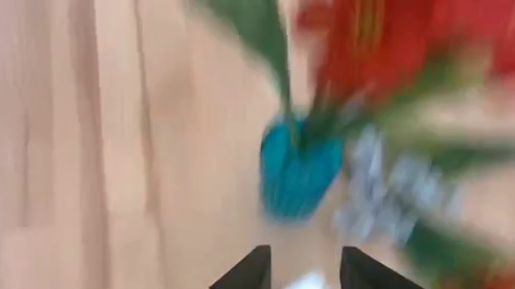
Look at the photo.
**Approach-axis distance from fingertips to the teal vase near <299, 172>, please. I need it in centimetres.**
The teal vase near <299, 172> is 11.3 centimetres ahead.

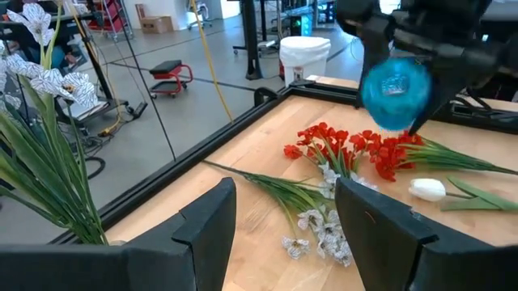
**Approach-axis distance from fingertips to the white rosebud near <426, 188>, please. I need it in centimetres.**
The white rosebud near <426, 188> is 24.4 centimetres ahead.

